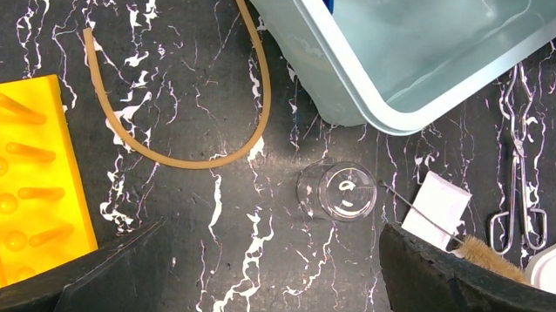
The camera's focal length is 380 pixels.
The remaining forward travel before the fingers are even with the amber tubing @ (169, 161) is 15.5 centimetres.
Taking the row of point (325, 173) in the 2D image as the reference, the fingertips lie below it.
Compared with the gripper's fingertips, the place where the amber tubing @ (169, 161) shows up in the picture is higher.
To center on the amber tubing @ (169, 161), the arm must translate left.
